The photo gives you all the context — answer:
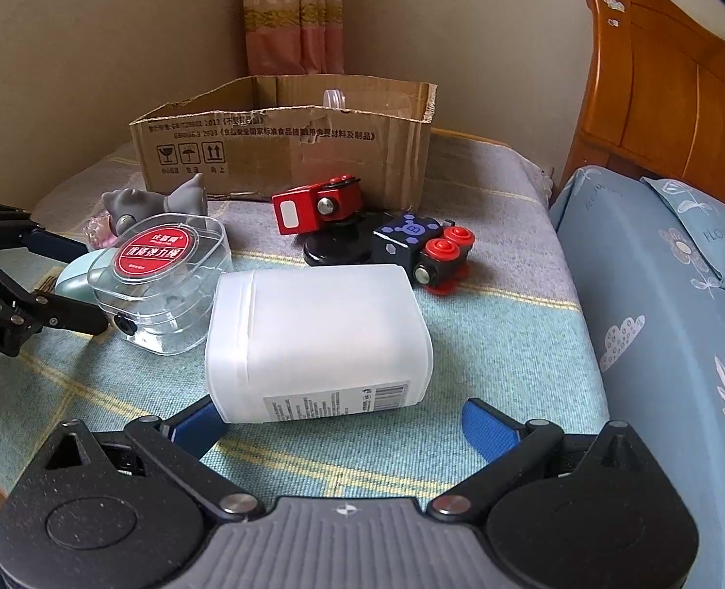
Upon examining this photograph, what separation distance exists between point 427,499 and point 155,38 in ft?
2.502

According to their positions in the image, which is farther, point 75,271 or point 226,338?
point 75,271

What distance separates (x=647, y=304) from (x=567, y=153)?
0.742 meters

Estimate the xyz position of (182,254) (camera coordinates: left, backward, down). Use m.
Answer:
(0.090, -0.165, -0.021)

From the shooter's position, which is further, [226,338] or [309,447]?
[309,447]

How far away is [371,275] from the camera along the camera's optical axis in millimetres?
138

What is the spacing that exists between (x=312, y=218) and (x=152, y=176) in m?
0.179

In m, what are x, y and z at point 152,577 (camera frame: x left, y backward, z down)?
(0.028, -0.031, 0.038)

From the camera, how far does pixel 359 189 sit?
0.246 metres

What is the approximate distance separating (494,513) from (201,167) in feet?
0.995

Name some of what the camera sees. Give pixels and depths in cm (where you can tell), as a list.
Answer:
- red cube toy [318, 211]: 22.3 cm
- blue pillow [705, 227]
- white plastic jar [315, 342]: 12.3 cm
- wooden headboard [659, 89]

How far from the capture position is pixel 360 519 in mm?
52

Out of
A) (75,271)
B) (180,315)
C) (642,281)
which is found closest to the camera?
(180,315)

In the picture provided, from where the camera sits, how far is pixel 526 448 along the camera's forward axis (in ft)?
0.246

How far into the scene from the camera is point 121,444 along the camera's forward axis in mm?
72

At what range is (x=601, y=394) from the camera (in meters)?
0.161

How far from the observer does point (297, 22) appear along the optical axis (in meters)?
0.635

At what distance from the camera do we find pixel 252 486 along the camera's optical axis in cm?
12.2
